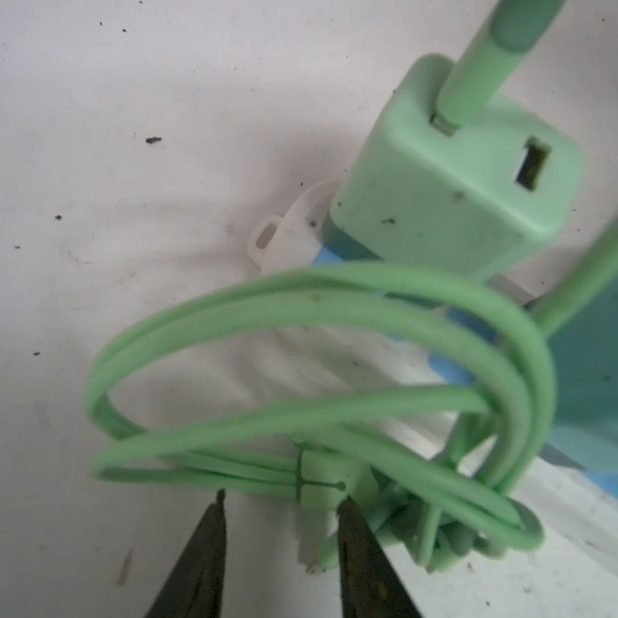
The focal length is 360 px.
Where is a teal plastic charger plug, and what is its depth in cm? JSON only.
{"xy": [454, 196], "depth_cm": 6.9}
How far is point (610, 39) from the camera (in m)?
0.208
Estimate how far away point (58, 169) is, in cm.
13.2
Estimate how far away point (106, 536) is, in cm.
10.4
